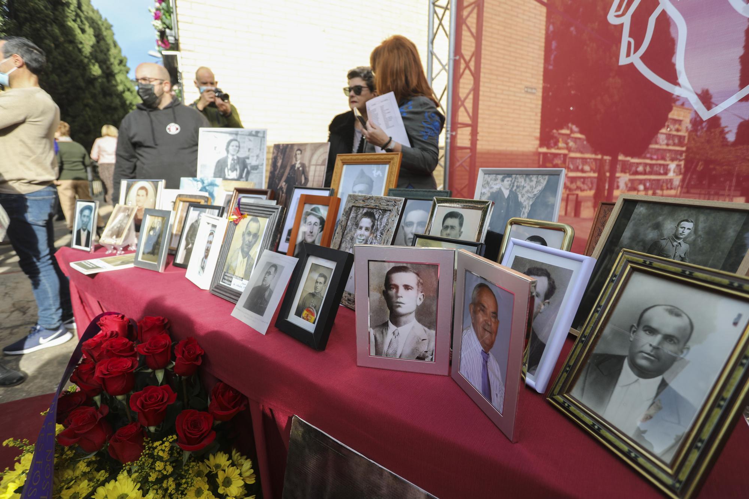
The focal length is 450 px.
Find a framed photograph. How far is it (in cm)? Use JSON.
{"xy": [490, 335], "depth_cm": 61.1}
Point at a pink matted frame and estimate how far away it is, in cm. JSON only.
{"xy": [515, 341], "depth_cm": 55.4}
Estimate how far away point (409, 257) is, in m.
0.705
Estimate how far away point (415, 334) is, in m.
0.726
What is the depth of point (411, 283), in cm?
71.6
